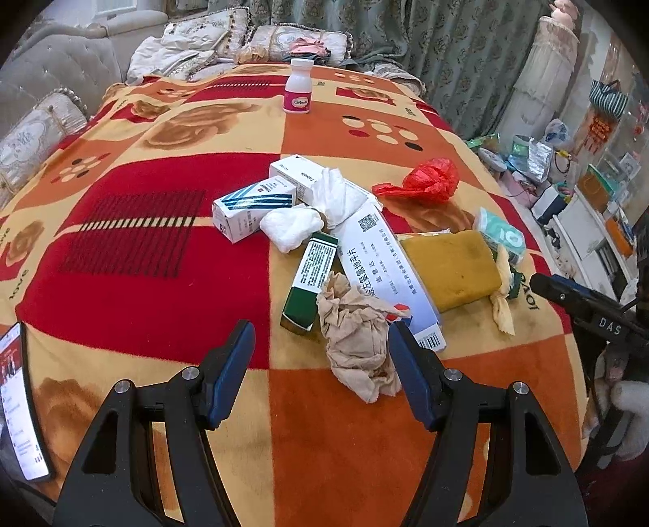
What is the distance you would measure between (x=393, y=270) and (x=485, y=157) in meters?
1.91

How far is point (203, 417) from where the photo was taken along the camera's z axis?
2.41 inches

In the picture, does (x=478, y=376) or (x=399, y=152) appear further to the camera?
(x=399, y=152)

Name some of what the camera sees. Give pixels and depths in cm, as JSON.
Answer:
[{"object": "blanket", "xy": [134, 260], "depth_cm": 17.5}, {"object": "crumpled beige tissue", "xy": [357, 345], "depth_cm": 13.5}, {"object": "green box", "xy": [310, 280], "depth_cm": 16.8}, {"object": "yellow sponge", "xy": [450, 268], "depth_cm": 18.1}, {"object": "long white carton", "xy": [385, 272], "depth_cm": 17.2}]

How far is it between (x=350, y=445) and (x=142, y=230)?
25.0 centimetres

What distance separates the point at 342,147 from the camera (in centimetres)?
32.9

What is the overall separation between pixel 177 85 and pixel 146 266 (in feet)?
3.19

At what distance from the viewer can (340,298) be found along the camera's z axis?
147 millimetres

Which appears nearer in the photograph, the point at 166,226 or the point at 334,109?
the point at 166,226

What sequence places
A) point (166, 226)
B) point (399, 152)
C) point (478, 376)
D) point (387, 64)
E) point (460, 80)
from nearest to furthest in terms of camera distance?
point (478, 376), point (166, 226), point (399, 152), point (387, 64), point (460, 80)

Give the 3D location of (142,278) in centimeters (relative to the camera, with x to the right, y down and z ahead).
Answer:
(-14.7, 1.1, 16.8)

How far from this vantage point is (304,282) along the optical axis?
166 mm

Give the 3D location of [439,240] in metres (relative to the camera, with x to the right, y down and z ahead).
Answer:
(0.098, -0.020, 0.191)

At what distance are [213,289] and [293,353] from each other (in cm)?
7.6

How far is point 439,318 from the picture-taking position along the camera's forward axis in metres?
0.15

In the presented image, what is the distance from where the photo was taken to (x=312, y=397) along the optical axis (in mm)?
143

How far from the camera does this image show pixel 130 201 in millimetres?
215

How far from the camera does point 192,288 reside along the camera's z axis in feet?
0.56
